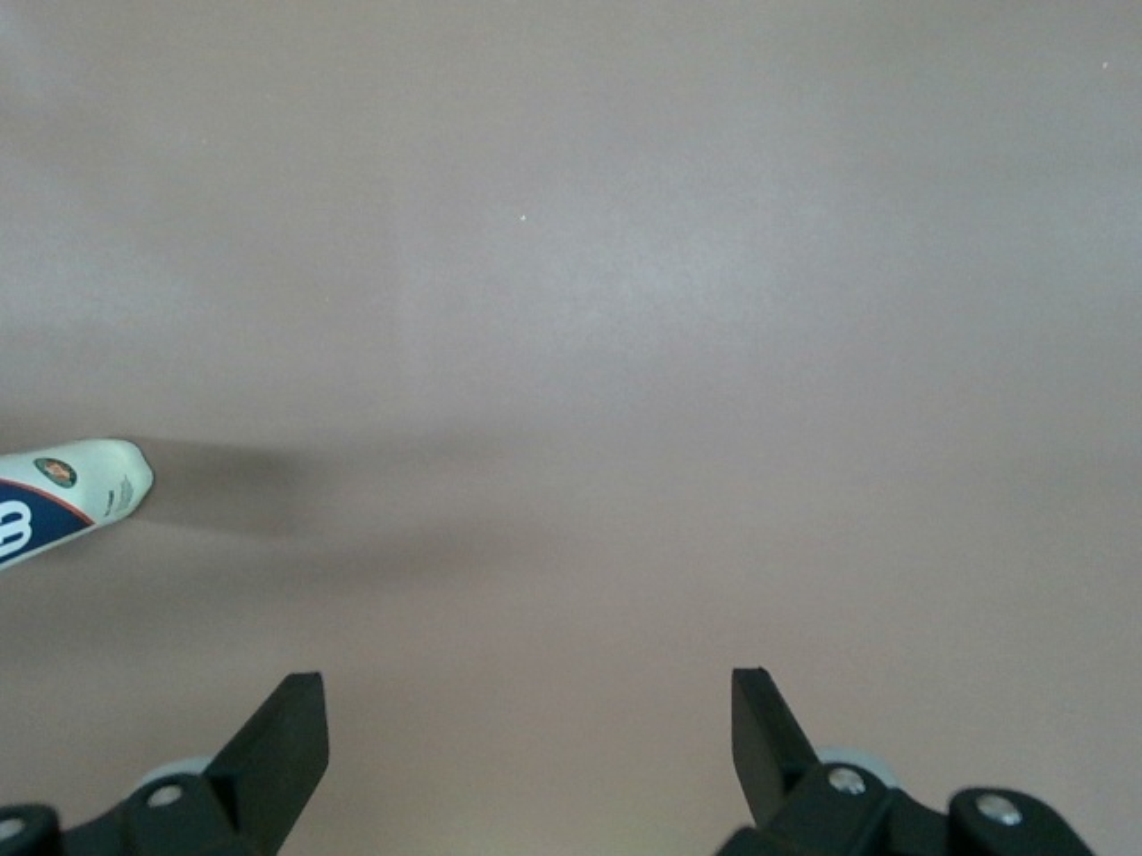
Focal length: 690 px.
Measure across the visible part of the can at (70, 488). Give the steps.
Actual span: about 7.1 cm
Edge pixels: (62, 445), (79, 535)
Span in the image = sqrt((79 - 62)^2 + (535 - 445)^2) = 92 px
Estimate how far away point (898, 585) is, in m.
0.67
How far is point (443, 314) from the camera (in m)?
0.61
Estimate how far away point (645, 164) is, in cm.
60.3
